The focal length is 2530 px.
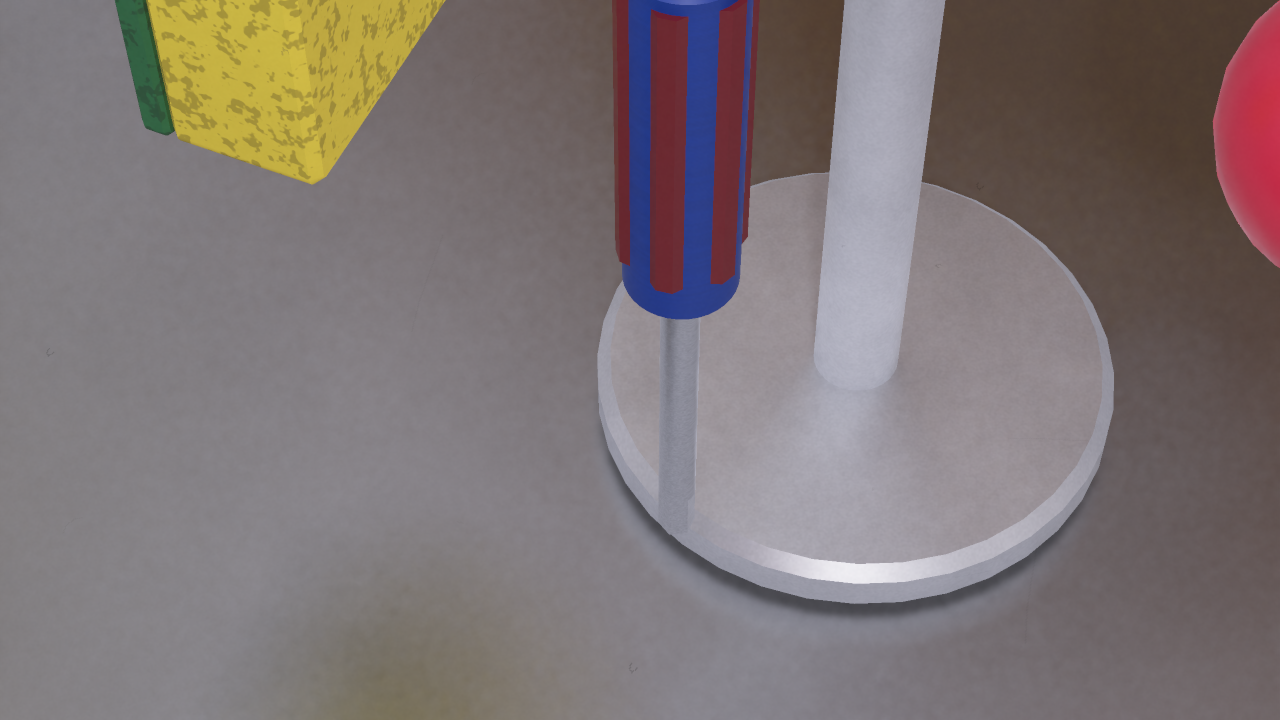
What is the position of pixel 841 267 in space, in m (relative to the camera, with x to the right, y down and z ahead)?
(0.042, -0.019, 0.533)

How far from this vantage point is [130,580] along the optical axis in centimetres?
55.1

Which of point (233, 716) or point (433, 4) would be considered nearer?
point (433, 4)

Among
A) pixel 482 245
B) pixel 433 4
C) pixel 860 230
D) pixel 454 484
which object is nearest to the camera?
pixel 433 4

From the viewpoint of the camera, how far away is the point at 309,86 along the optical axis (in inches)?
17.40

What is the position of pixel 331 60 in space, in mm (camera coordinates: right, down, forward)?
(-54, -53, 447)

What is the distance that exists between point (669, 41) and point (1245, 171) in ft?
0.42

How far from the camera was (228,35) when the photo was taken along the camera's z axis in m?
0.44

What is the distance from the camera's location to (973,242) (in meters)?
0.59

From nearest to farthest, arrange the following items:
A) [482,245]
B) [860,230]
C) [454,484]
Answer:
[860,230], [454,484], [482,245]

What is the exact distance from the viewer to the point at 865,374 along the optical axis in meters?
0.56

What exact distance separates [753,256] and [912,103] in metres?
0.10

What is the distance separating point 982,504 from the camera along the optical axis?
546 millimetres

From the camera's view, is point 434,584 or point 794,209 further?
point 794,209

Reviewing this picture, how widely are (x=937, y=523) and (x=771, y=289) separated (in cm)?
7.3

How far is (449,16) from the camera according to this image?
2.149 ft

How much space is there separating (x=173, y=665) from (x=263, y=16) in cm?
16.8

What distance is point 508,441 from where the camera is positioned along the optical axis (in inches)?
22.56

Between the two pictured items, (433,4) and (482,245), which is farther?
(482,245)

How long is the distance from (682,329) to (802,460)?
0.18 m

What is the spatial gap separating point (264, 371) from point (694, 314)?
9.32 inches

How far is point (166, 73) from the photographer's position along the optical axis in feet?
1.49

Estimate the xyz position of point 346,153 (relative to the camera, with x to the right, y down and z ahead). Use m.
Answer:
(-0.073, -0.051, 0.626)
